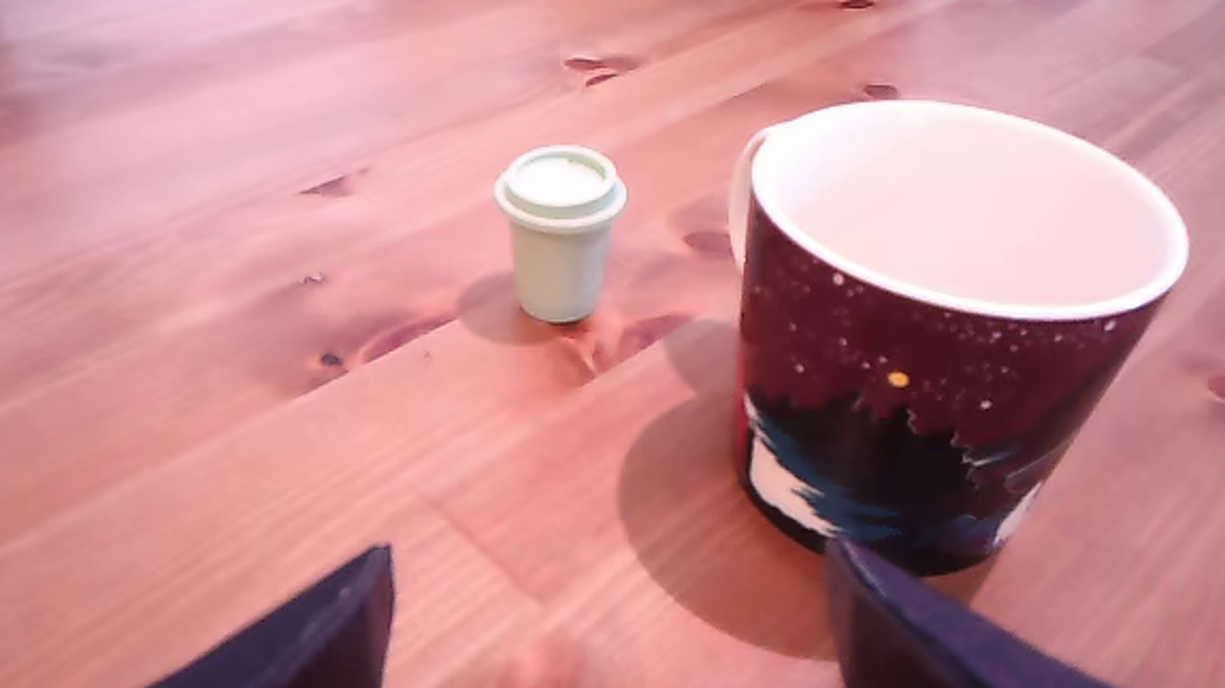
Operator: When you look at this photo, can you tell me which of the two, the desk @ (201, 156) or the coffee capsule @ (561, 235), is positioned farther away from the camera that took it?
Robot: the desk
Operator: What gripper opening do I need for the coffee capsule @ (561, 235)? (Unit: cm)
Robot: ~3.0 centimeters
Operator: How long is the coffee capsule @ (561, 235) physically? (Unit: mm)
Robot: ~50 millimeters
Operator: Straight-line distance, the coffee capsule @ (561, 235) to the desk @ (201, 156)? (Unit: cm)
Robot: ~16.8 centimeters
